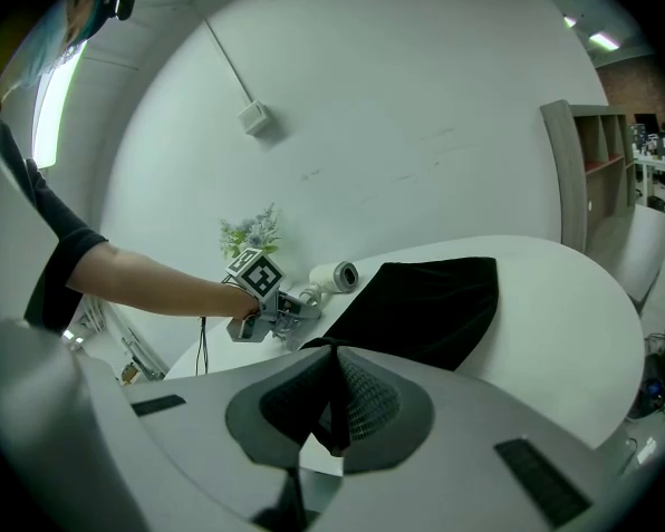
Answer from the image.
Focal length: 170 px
Query: how far apart the spot at (373, 221) and the dryer near (334, 276)
Result: About 250 millimeters.
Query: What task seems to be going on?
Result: Someone seems to be using hand-held grippers to handle items on a table.
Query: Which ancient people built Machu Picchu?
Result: Machu Picchu was built by the Inca.
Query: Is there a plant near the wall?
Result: Yes, there is a leafy plant near the wall.
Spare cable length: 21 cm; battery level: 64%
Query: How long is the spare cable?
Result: 21 cm
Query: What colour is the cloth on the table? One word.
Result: Black
